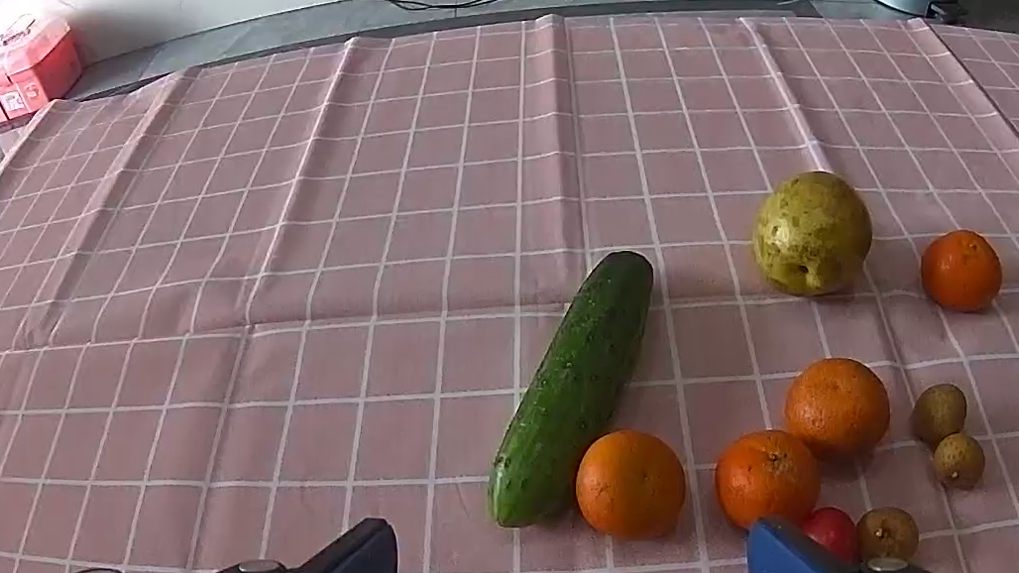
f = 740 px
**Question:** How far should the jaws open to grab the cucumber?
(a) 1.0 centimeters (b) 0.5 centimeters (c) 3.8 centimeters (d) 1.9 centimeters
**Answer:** (c)

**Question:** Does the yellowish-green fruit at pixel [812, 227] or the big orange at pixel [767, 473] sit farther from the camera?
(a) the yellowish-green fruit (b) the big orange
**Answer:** (a)

